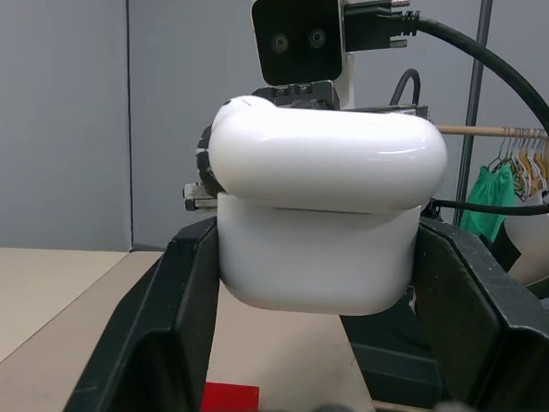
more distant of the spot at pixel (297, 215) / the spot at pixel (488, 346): The spot at pixel (297, 215)
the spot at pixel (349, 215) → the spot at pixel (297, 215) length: 0.012 m
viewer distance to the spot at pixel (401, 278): 0.087 m
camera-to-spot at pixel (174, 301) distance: 0.063 m
